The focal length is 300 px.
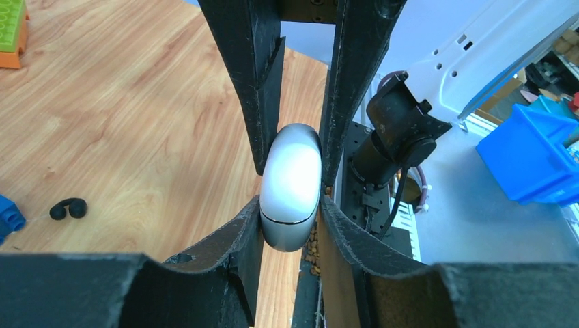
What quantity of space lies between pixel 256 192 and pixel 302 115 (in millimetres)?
176

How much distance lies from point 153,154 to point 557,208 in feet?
2.48

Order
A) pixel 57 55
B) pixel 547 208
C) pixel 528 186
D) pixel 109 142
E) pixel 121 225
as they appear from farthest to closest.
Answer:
pixel 547 208, pixel 528 186, pixel 57 55, pixel 109 142, pixel 121 225

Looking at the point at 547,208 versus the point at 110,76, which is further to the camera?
the point at 547,208

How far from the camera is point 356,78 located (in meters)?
0.10

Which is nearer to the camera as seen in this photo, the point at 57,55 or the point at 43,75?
the point at 43,75

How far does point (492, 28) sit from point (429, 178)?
0.28 meters

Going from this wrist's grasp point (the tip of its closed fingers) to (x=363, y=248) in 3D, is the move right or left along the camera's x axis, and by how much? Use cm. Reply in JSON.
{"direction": "right", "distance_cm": 2.1}

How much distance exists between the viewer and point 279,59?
131 millimetres

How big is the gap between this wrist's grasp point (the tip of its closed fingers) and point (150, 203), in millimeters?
208

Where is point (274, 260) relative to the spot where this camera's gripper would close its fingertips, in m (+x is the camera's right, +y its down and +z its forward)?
(-0.020, 0.081, 0.161)

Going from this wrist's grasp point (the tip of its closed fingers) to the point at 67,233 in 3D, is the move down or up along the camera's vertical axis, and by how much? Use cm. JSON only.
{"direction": "down", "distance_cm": 4.1}

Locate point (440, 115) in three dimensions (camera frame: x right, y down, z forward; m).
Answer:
(0.155, -0.054, 0.312)

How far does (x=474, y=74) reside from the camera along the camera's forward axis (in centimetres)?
28.1

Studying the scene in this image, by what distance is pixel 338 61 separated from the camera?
3.84 inches

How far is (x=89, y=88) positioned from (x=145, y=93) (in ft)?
0.20

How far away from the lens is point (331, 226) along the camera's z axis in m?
0.10

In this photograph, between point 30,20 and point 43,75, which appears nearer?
point 43,75

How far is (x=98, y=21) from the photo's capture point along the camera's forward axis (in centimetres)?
42.5

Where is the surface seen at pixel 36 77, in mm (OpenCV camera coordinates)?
(-295, -102, 333)

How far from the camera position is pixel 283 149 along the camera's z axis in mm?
113

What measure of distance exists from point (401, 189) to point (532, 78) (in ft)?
15.49

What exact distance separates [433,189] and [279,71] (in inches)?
16.98

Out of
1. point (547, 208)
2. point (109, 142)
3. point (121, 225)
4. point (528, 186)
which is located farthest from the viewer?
point (547, 208)

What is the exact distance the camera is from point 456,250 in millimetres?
420

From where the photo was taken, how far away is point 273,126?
0.13m

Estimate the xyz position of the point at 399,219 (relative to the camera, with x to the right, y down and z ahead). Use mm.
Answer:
(146, 74, 413)
